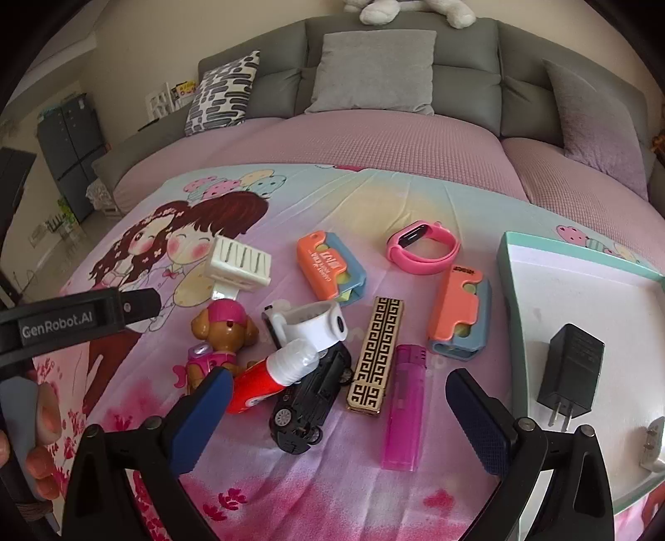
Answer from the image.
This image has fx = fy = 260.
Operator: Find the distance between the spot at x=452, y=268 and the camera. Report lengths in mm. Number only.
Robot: 181
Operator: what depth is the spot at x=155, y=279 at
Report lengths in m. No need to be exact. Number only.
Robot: 0.25
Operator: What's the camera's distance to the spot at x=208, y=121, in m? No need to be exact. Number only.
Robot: 0.81
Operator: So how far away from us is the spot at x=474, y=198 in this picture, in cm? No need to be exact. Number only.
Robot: 27
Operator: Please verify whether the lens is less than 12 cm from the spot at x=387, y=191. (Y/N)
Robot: N
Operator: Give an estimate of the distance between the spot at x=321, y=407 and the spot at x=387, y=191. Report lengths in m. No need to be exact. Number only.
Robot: 0.25
